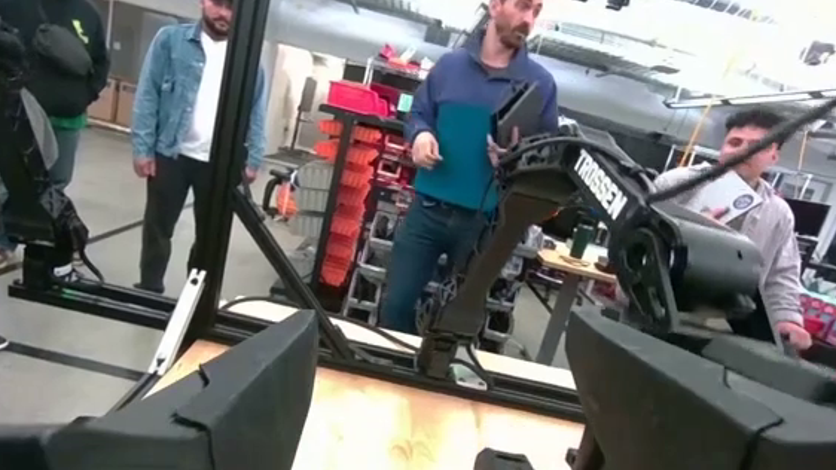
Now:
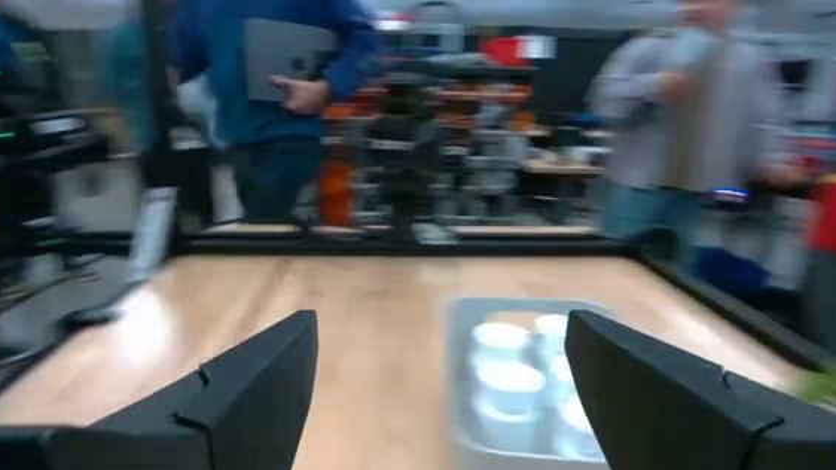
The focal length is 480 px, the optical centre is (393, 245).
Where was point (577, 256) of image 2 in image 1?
hidden
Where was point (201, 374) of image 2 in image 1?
on the gripper
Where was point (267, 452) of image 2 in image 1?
on the gripper
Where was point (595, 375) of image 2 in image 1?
on the gripper
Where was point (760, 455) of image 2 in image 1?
on the gripper
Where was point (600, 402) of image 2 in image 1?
on the gripper
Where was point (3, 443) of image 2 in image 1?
on the gripper
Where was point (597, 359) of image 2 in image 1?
on the gripper
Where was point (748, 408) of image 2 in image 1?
on the gripper
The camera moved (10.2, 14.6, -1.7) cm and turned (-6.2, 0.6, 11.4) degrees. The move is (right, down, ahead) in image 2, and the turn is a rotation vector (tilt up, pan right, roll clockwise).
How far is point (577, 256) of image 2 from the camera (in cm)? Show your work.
Match in image 1: hidden, so can't triangulate
Estimated depth ≈ 70.9 cm
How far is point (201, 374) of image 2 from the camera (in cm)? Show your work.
Match in image 1: it moves with the camera, so can't triangulate
Estimated depth ≈ 7.2 cm
